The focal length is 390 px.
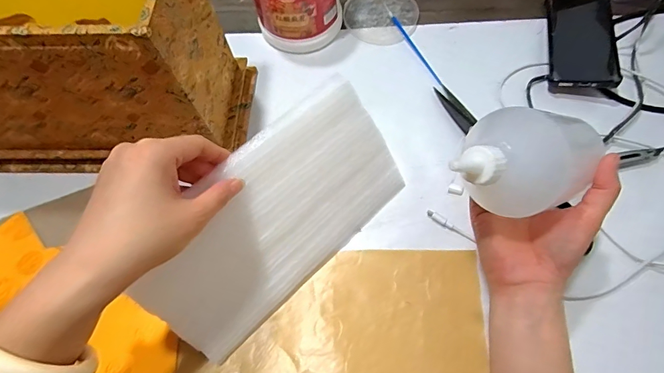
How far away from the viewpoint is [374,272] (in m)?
0.41

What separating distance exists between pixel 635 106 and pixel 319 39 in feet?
1.33

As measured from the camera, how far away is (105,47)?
309mm

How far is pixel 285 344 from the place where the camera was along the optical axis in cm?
38.1

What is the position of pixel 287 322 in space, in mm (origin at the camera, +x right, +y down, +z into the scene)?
(-43, 135, 389)

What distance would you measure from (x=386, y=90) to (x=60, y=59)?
0.34m

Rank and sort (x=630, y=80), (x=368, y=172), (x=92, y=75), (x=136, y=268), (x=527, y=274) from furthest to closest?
(x=630, y=80), (x=368, y=172), (x=92, y=75), (x=527, y=274), (x=136, y=268)

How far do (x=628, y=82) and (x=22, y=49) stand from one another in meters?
0.63

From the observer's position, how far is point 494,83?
0.49 metres

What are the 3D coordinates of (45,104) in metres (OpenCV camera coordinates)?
(-0.267, -0.076, 0.381)

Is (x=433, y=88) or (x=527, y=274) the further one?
(x=433, y=88)

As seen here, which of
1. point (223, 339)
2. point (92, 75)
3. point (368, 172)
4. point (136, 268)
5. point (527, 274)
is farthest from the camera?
point (368, 172)

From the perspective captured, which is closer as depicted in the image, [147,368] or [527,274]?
[527,274]

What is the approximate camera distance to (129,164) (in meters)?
0.26

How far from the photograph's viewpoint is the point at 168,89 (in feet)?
1.15

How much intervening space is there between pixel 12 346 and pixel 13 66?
227 mm

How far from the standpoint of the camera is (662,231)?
38.7 centimetres

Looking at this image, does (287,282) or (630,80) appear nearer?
(287,282)

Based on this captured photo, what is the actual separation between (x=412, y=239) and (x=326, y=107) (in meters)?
0.17

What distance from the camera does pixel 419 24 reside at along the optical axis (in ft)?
1.77

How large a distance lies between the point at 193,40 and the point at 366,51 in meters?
0.24

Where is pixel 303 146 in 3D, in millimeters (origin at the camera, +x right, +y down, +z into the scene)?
(-26, -37, 365)

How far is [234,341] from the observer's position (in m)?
0.38
